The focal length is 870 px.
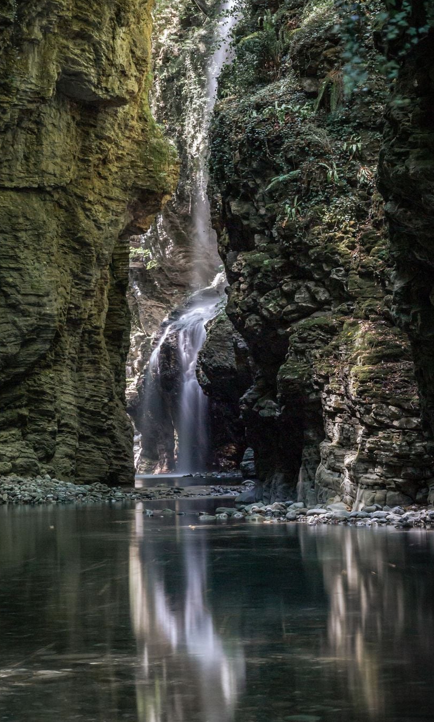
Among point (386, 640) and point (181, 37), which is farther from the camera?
point (181, 37)

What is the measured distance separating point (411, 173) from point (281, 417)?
38.7 ft

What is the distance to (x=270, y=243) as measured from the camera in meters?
17.6

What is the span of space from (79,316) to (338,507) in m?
12.5

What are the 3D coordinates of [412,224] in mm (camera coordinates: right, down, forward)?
(1366, -956, 6103)

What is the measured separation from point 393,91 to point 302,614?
3.86 metres

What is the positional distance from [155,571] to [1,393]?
1493 centimetres

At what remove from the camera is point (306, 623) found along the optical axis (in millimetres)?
4845

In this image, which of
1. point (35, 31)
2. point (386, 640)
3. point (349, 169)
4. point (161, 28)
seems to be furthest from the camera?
point (161, 28)

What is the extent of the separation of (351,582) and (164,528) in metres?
5.99

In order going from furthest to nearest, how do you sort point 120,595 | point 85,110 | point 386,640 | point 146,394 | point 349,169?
1. point 146,394
2. point 85,110
3. point 349,169
4. point 120,595
5. point 386,640

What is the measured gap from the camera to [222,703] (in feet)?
10.4

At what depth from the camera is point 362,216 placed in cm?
1552

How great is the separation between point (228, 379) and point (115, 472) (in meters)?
9.28

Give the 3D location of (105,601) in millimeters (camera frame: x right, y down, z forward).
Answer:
(-741, 1594, 5779)

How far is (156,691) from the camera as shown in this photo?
3371mm

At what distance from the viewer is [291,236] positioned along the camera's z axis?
16.5 m

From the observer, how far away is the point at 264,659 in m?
3.93

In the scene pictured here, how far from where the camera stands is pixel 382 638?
14.4 ft

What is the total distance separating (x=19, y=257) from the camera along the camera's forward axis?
70.0 ft

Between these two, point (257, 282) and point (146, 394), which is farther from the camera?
point (146, 394)

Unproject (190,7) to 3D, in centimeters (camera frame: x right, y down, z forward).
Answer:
(-121, -1615, 3934)

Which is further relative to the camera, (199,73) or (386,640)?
(199,73)
